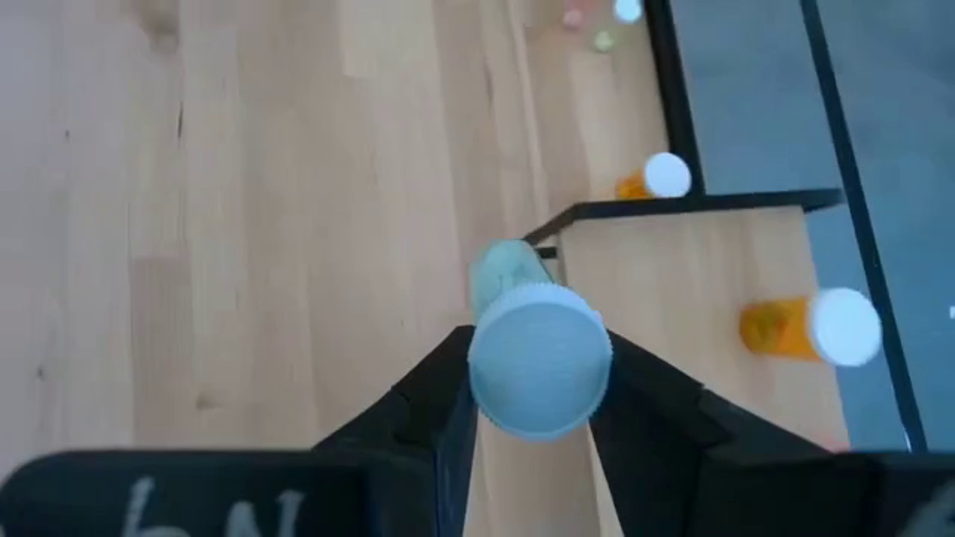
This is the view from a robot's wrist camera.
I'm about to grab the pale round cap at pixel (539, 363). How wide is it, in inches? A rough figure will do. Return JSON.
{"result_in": 1}

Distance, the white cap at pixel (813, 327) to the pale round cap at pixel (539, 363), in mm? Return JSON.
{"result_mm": 278}

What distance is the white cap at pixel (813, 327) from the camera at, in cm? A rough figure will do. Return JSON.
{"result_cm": 29}

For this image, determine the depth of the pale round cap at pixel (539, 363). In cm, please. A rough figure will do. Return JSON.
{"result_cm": 8}

